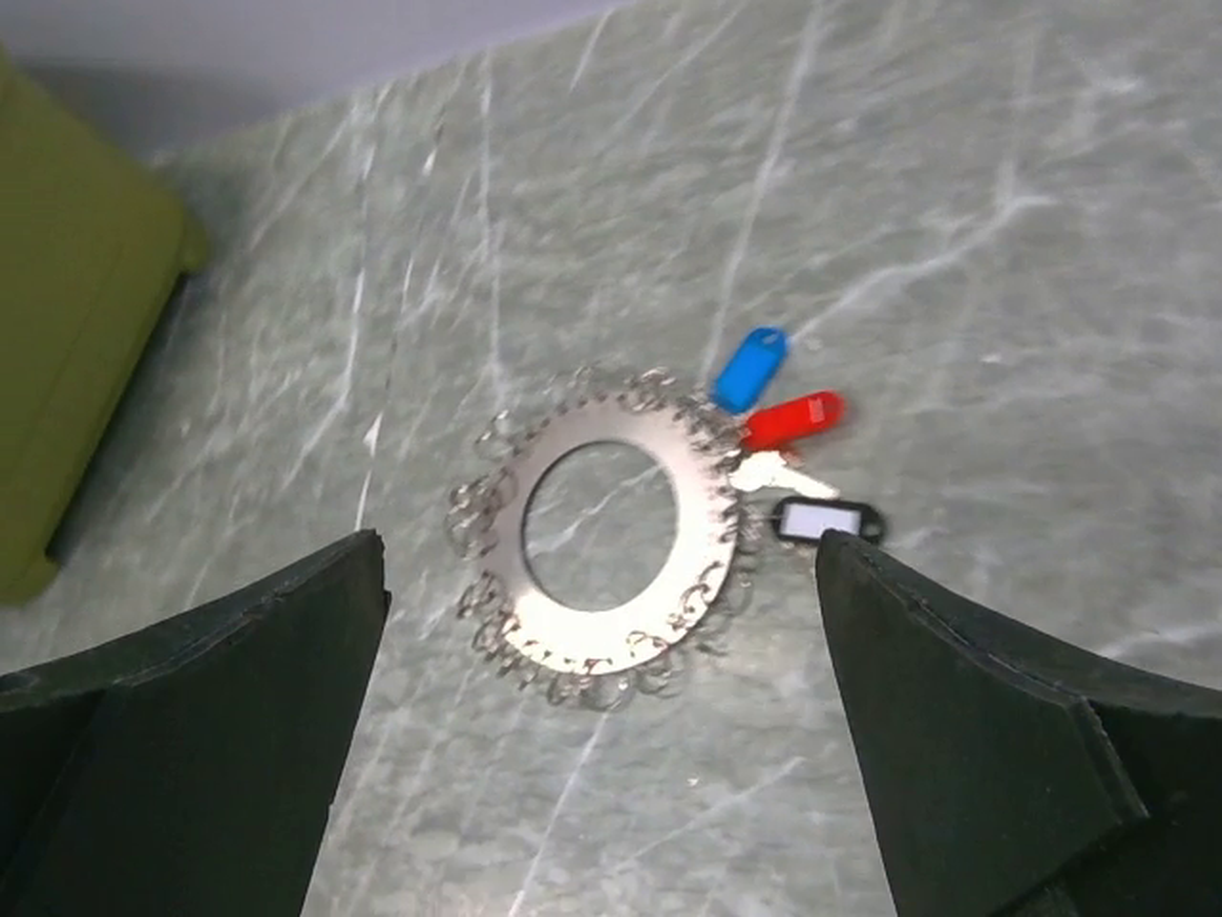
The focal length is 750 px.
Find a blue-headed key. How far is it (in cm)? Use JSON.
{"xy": [760, 352], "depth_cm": 35.8}
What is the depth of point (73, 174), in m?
0.48
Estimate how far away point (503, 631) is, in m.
0.37
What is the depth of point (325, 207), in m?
0.54
